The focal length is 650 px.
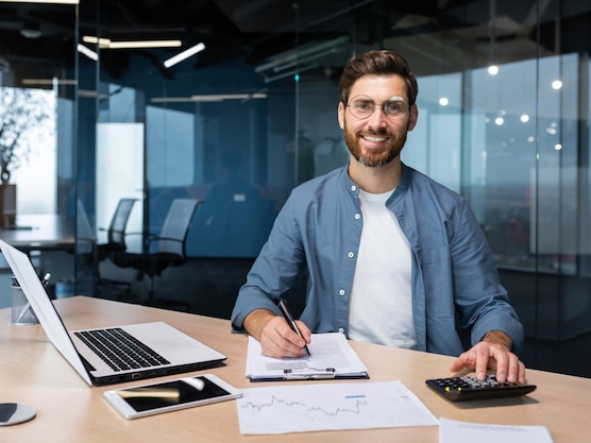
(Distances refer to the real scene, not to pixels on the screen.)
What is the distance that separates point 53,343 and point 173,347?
0.31 m

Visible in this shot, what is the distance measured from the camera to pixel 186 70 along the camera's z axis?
5184 millimetres

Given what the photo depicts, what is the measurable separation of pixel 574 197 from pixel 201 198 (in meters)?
2.77

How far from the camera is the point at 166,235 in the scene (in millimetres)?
5211

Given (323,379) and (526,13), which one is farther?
(526,13)

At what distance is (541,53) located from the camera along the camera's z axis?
13.2ft

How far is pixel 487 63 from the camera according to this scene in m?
4.20

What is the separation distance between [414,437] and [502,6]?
3.75 meters

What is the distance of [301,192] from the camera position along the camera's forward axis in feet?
6.97

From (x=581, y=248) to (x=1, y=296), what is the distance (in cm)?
385

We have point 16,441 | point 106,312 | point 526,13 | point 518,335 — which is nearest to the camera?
point 16,441

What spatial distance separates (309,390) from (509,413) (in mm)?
371

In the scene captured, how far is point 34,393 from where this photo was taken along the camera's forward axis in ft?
4.13

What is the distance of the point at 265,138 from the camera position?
507cm

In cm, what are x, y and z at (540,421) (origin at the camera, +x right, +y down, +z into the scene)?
(42, 35, 112)

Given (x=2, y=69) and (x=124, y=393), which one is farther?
(x=2, y=69)

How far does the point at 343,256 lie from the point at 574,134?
2629 millimetres

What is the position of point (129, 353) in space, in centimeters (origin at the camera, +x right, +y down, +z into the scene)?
(-38, 30, 150)

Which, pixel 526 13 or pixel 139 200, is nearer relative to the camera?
pixel 526 13

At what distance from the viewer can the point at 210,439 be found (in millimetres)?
1034

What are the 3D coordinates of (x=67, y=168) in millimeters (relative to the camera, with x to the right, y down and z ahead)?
(-1862, -434, 5361)

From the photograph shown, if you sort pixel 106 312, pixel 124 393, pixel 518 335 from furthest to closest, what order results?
1. pixel 106 312
2. pixel 518 335
3. pixel 124 393

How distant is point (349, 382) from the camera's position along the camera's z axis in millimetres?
1318
